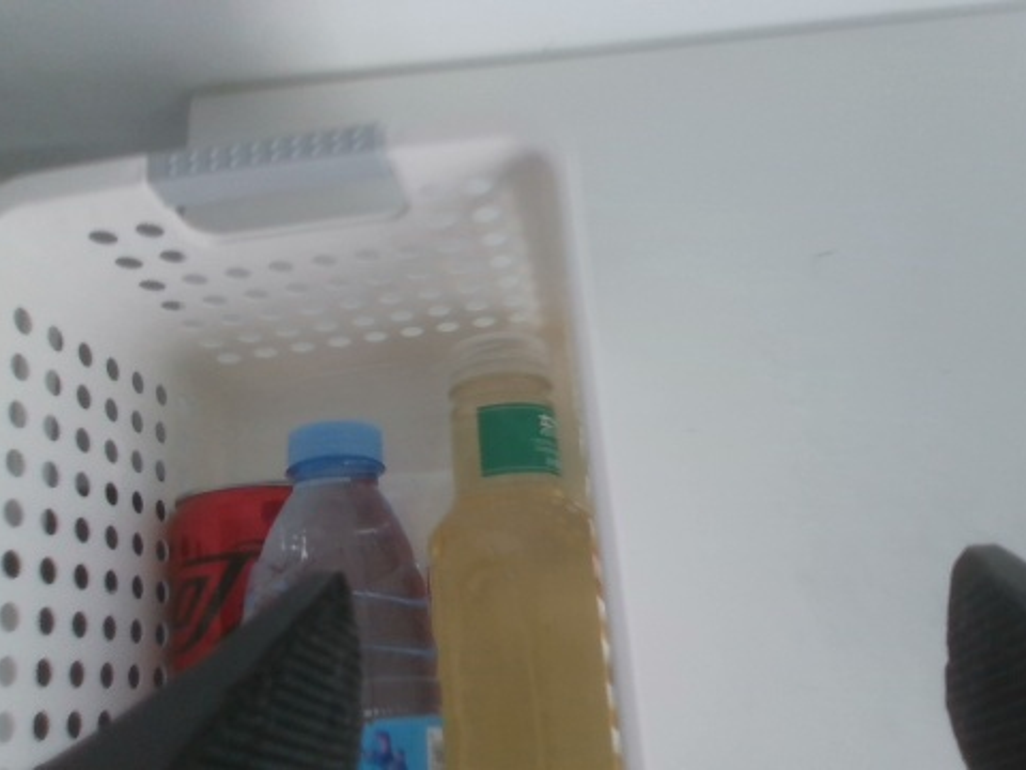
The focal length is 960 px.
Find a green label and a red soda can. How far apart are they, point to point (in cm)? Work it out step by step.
Green label: at (520, 439), depth ≈ 34.2 cm
Red soda can: at (216, 578), depth ≈ 33.9 cm
Offset in the image plane ≈ 11.6 cm
Depth offset = 34.2 - 33.9 = 0.3 cm
Distance = √(offset in the image plane² + depth offset²) = √(11.6² + 0.3²) = 11.6 cm
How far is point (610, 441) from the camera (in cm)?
42.1
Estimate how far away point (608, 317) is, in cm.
44.1
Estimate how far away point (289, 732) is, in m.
0.10
